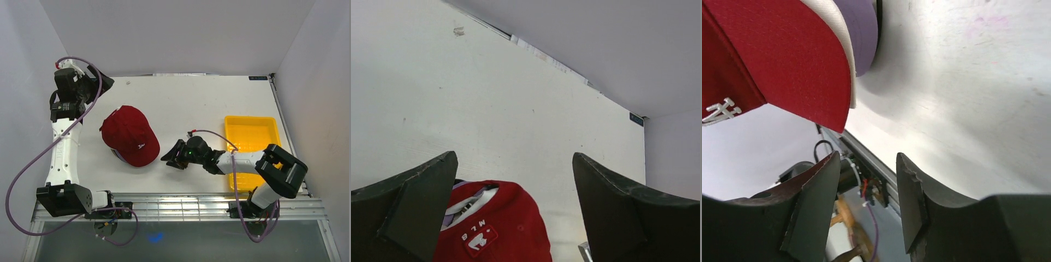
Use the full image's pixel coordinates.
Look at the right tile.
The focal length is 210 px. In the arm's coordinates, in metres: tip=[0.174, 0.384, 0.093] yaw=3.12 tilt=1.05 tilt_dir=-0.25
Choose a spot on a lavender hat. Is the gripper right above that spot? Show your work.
Lavender hat: pixel (861, 30)
Spot straight below the gripper: (946, 125)
Gap right in the image ≈ -0.090 m
Gap up in the image ≈ 0.059 m
Image right, in the arm's axes = (cos(yaw), sin(yaw)) = (cos(3.12), sin(3.12)) = (-1.000, 0.022)
Image up, in the arm's axes = (-sin(yaw), cos(yaw)) = (-0.022, -1.000)
Move = gap right * image right + gap up * image up = -0.090 * (-1.000, 0.022) + 0.059 * (-0.022, -1.000) = (0.089, -0.061) m
Target = tip + move = (0.174, 0.384) + (0.089, -0.061) = (0.263, 0.323) m
Length of the move = sqrt(0.089^2 + (-0.061)^2) = 0.108 m
Lined up (within 0.02 m)? 0.108 >= 0.02, so no
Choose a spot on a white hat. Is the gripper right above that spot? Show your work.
White hat: pixel (834, 24)
Spot straight below the gripper: (946, 125)
Gap right in the image ≈ -0.040 m
Gap up in the image ≈ 0.077 m
Image right, in the arm's axes = (cos(yaw), sin(yaw)) = (cos(3.12), sin(3.12)) = (-1.000, 0.022)
Image up, in the arm's axes = (-sin(yaw), cos(yaw)) = (-0.022, -1.000)
Move = gap right * image right + gap up * image up = -0.040 * (-1.000, 0.022) + 0.077 * (-0.022, -1.000) = (0.038, -0.078) m
Target = tip + move = (0.174, 0.384) + (0.038, -0.078) = (0.212, 0.306) m
Length of the move = sqrt(0.038^2 + (-0.078)^2) = 0.087 m
Lined up (within 0.02 m)? 0.087 >= 0.02, so no
